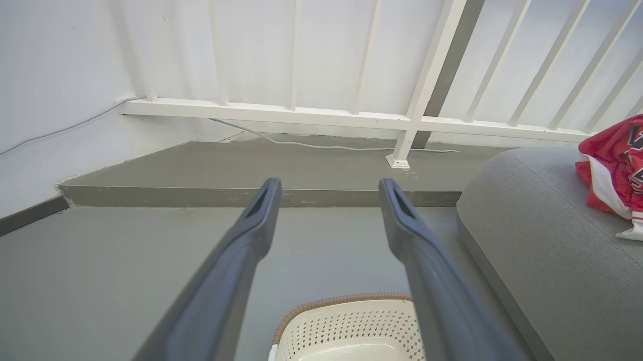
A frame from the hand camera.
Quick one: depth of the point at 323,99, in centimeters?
Approximately 98.3 cm
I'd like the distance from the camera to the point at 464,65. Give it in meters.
Approximately 0.929 m
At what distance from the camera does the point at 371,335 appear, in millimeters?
Approximately 492 mm
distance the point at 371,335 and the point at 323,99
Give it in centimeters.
Approximately 80.3 cm
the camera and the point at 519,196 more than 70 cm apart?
No
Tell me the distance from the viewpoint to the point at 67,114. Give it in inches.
Approximately 22.4 in
